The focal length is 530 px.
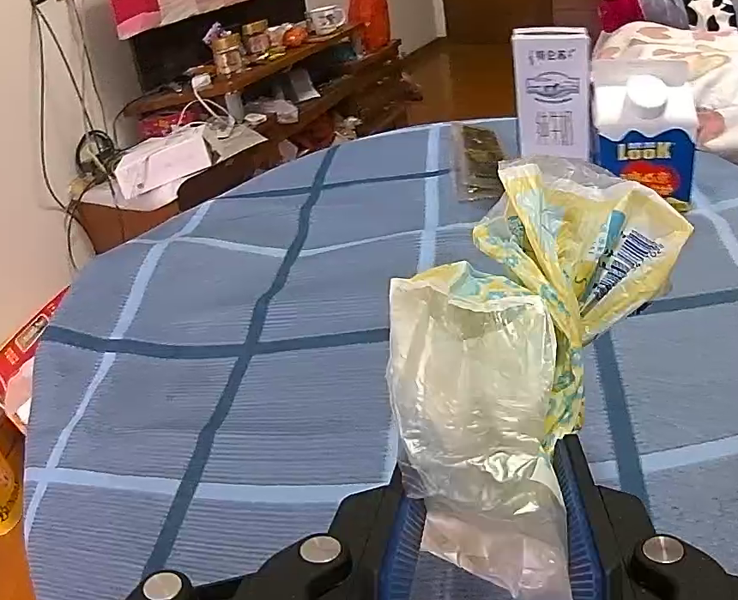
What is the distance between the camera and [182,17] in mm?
1433

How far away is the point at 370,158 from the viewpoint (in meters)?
0.513

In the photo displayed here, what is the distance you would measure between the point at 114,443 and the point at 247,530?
0.110m

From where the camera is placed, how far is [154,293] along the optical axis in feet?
1.213

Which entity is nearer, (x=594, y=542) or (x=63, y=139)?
(x=594, y=542)

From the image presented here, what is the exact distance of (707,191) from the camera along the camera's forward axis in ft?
1.133

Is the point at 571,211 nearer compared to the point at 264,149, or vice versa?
the point at 571,211

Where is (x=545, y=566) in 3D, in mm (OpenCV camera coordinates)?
(33, 54, 92)

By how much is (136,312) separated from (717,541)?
372 millimetres

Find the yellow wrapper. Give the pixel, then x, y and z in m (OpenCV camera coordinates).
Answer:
(533, 315), at (0.038, 0.003, 0.118)

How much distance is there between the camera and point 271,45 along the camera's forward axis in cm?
159.7

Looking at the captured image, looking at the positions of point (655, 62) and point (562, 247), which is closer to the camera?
point (562, 247)

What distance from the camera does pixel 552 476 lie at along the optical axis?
9.7cm

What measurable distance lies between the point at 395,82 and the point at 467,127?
1938 mm

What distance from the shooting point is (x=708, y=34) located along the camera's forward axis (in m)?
1.124

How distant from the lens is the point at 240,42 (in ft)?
5.093

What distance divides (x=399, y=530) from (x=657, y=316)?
24.1cm

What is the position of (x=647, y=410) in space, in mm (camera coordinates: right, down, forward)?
(129, 52, 219)
